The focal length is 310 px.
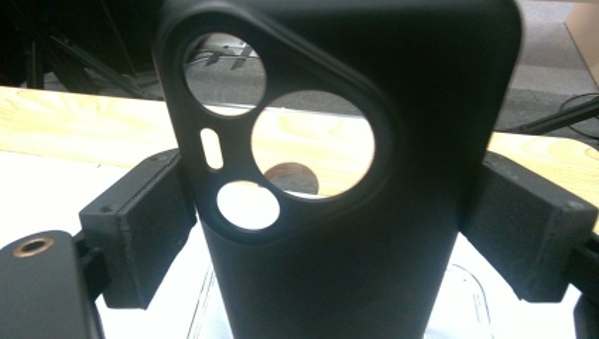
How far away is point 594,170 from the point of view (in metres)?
0.242

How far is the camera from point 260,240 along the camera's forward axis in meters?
0.093

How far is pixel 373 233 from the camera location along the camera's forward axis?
92 millimetres

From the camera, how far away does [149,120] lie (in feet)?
1.028

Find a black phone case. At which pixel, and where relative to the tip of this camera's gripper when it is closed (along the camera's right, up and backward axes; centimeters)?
(339, 175), offset (2.5, 0.1, -14.1)

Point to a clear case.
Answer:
[468, 297]

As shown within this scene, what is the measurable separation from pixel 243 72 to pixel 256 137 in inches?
49.96

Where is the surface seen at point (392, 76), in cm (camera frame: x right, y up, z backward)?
(2.2, 2.2, -7.3)

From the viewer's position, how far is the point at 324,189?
0.245 m

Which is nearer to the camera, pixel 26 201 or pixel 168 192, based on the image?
pixel 168 192

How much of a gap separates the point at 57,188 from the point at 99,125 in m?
0.097

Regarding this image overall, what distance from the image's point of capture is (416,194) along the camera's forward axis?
8.6 centimetres

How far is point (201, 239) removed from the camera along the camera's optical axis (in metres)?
0.206

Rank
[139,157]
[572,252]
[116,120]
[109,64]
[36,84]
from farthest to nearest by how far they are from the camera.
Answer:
1. [109,64]
2. [36,84]
3. [116,120]
4. [139,157]
5. [572,252]

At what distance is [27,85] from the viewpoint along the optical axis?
116.9 cm

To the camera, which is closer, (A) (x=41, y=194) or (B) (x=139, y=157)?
(A) (x=41, y=194)

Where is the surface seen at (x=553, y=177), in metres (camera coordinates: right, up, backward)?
(0.203, -0.006, -0.243)

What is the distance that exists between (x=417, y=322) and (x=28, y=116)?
416mm
